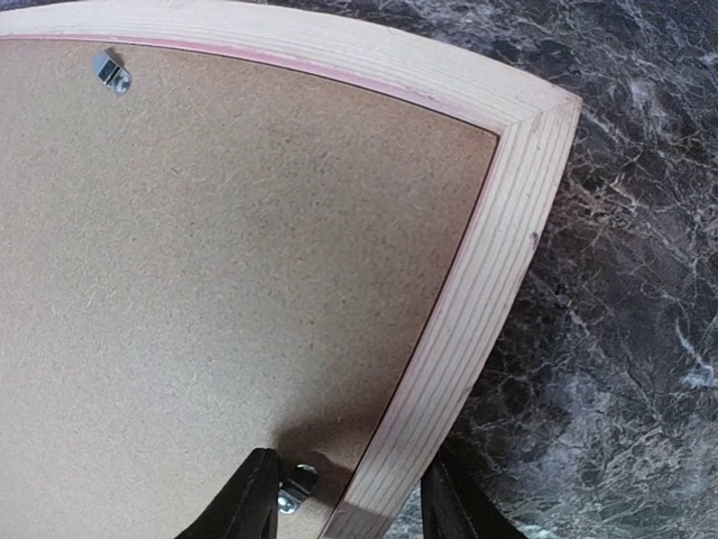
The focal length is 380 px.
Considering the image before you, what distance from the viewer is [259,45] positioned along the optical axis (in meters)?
0.089

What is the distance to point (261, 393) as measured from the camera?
10.2 centimetres

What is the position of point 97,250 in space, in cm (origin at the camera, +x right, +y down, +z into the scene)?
(-8.3, -0.6, 10.8)

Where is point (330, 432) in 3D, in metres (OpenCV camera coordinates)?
(-0.005, 0.045, 0.101)

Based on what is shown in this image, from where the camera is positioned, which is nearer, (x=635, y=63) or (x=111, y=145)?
(x=635, y=63)

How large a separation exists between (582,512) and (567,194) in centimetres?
9.9

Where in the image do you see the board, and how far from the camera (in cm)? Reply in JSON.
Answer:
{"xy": [224, 281], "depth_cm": 10.2}

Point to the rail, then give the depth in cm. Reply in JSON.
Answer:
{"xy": [482, 281], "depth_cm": 8.6}

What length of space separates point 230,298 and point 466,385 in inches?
2.59

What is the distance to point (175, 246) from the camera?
0.338ft

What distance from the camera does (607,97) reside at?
0.082m

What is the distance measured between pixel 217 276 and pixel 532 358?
0.289 ft

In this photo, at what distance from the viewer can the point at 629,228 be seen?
0.084 m

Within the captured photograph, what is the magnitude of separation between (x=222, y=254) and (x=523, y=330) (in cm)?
8.3

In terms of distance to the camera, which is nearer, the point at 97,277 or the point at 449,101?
the point at 449,101

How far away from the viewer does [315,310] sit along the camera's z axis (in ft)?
0.324

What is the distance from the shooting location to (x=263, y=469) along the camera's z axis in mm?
84

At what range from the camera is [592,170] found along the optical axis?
0.085 metres
